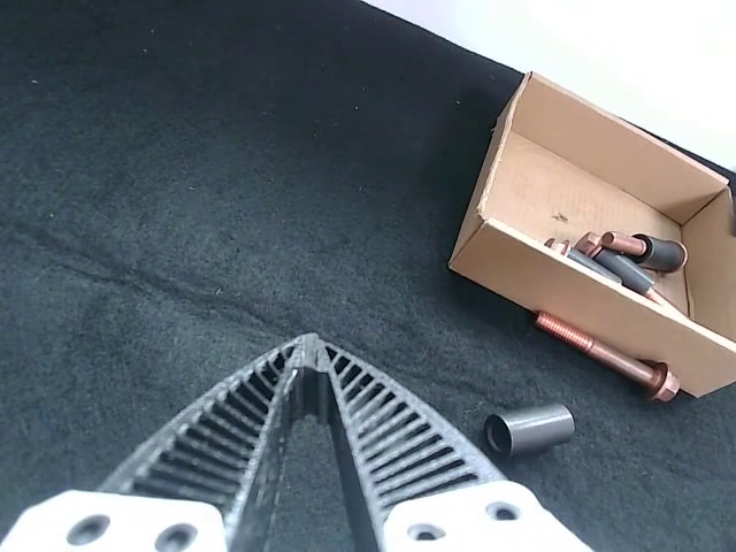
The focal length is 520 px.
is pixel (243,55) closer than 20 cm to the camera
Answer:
no
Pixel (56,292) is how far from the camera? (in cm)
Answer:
roughly 17.7 cm
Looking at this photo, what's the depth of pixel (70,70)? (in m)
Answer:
roughly 0.242 m
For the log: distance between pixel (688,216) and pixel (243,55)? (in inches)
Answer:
roughly 11.5 in
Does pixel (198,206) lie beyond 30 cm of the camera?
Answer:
no
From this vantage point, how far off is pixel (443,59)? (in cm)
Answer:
roughly 35.7 cm
